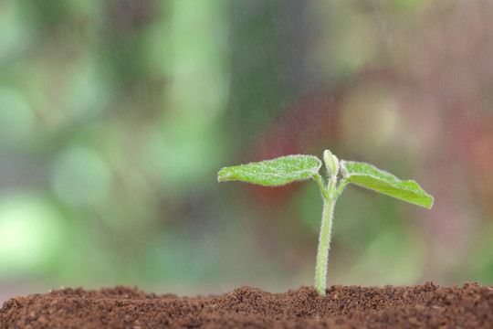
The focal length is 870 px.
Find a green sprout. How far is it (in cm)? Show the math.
Position in the image: (329, 190)
Edges: (219, 172), (431, 203)
Apparent size = sqrt((431 - 219)^2 + (203 - 172)^2) = 214 px
Actual size ≈ 6.8 cm
Depth = focal length * actual size / apparent size = 870 * 6.8 / 214 = 27.6 cm
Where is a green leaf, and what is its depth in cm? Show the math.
Position in the image: (273, 171)
Edges: (217, 176), (320, 165)
Apparent size = sqrt((320 - 217)^2 + (176 - 165)^2) = 104 px
Actual size ≈ 3.2 cm
Depth = focal length * actual size / apparent size = 870 * 3.2 / 104 = 26.8 cm
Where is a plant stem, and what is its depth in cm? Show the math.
Position in the image: (324, 243)
Edges: (319, 293), (330, 191)
Apparent size = sqrt((330 - 319)^2 + (293 - 191)^2) = 103 px
Actual size ≈ 3.3 cm
Depth = focal length * actual size / apparent size = 870 * 3.3 / 103 = 27.9 cm
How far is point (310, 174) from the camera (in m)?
0.270
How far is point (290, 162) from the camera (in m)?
0.282
